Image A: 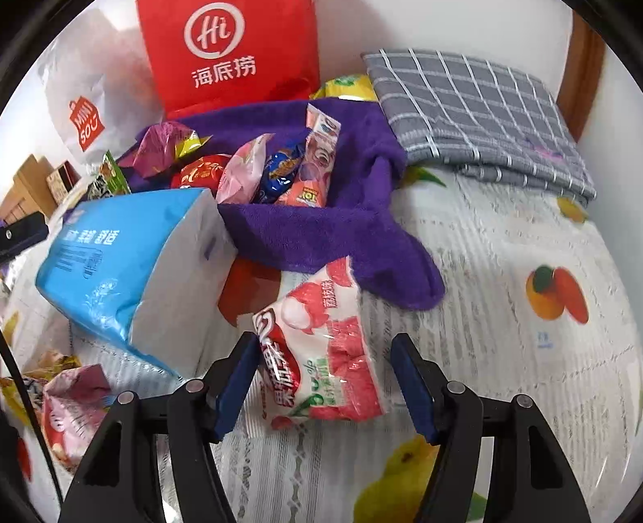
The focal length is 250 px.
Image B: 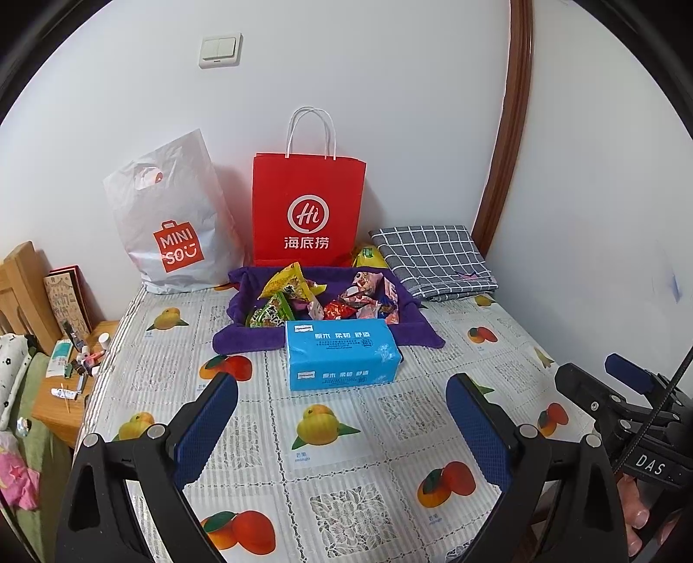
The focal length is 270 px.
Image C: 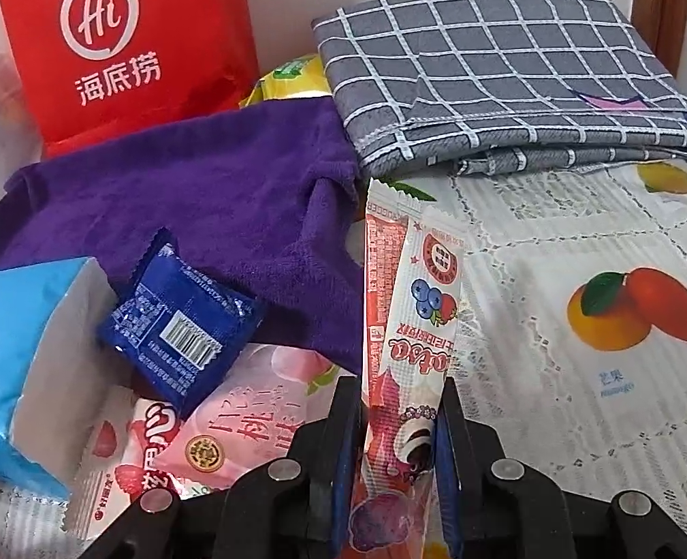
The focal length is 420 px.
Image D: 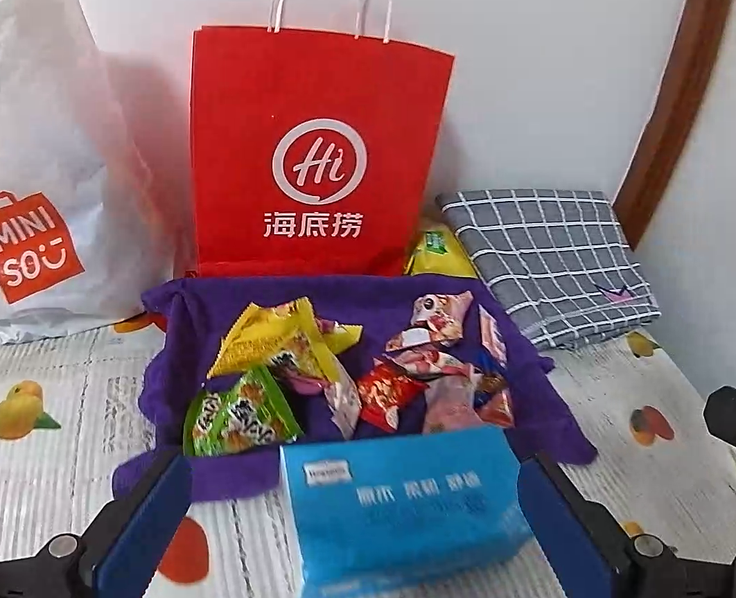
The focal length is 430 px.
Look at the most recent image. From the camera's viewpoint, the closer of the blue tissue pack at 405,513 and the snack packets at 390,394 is the blue tissue pack.
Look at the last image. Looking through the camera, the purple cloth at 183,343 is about 0.34m away.
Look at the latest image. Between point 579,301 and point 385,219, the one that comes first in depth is point 385,219.
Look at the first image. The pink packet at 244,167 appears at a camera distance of 0.16m.
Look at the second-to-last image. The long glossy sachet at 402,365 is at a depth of 0.10m.
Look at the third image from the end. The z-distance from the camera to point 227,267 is 0.52m.
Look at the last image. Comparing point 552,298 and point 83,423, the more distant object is point 552,298.
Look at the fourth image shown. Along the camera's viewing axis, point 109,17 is 0.29m out.
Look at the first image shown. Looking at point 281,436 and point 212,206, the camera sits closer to point 281,436.
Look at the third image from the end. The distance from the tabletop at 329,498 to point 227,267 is 0.46m.
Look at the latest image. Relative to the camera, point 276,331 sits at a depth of 0.26m.
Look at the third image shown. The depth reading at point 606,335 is 0.15m.
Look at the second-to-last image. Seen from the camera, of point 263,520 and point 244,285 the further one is point 244,285.
